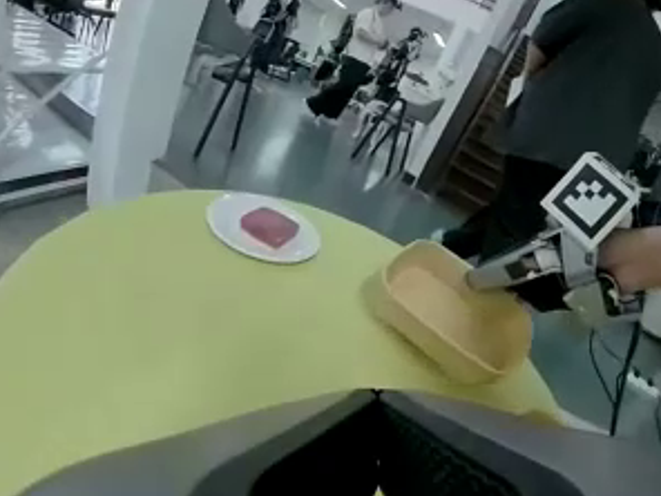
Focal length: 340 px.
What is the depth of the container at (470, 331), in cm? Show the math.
True size ~ 19.1 cm
Opposite edges: (392, 262), (515, 365)
Size in the image = sqrt((515 - 392)**2 + (365 - 262)**2) = 160 px
Depth = focal length * true size / size in the image = 340 * 19.1 / 160 = 40.6 cm
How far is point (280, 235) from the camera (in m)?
0.42
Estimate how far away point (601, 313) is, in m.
0.29
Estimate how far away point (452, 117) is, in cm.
248.1
